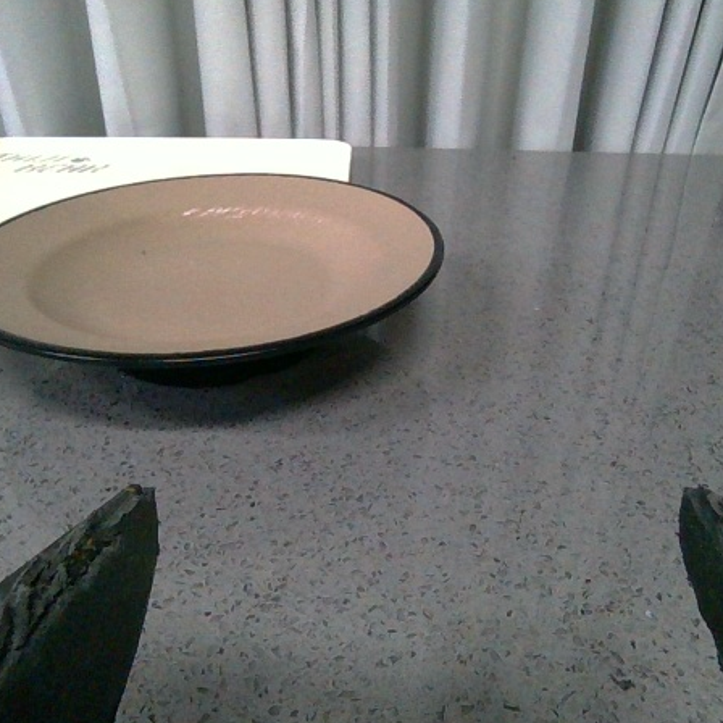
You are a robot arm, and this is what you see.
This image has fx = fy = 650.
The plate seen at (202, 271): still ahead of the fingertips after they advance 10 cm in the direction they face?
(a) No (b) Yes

(b)

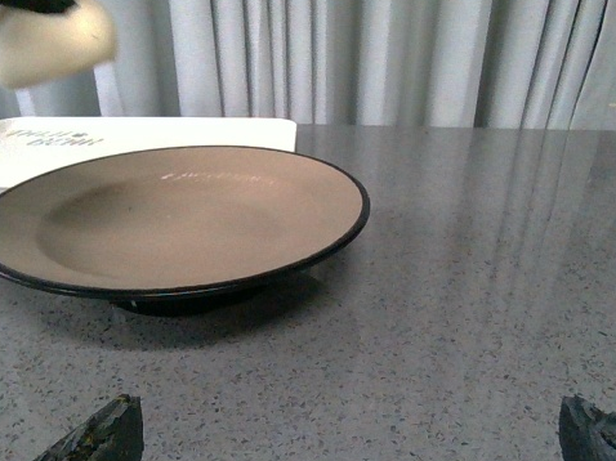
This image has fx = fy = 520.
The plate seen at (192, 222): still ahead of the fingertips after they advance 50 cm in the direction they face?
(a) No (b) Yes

(a)

